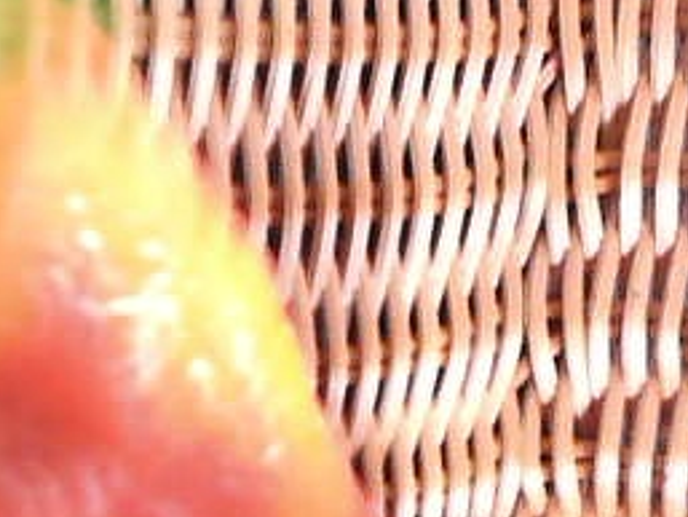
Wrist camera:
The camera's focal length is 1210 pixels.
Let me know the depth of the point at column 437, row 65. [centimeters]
Its depth is about 17.5 cm.
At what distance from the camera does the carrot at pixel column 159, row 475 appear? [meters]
Close to 0.109 m.
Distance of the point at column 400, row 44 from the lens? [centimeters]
Estimated at 17.2 cm.
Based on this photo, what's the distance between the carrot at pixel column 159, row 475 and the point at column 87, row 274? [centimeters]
Looks like 2.0 cm.
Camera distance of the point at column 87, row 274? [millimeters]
About 112 mm.
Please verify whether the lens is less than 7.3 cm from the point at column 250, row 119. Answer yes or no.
no
